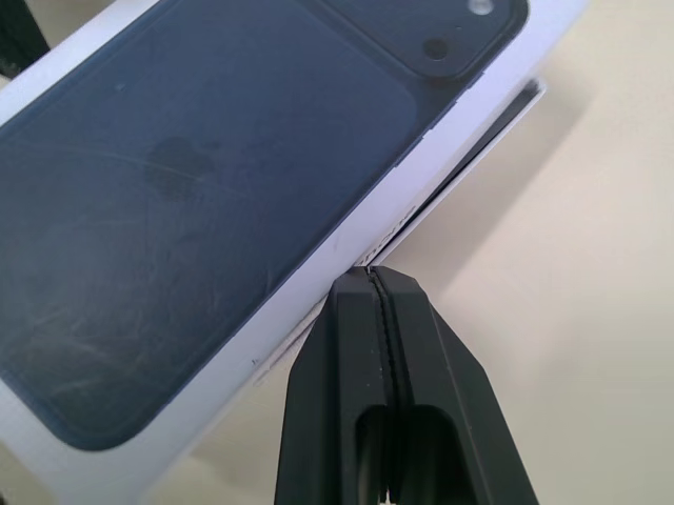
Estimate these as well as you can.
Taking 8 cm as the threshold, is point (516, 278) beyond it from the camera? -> yes
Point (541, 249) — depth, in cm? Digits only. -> 14.2
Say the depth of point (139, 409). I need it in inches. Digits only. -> 3.2
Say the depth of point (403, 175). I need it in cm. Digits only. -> 9.5
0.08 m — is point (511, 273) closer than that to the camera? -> no
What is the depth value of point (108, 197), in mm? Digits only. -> 93
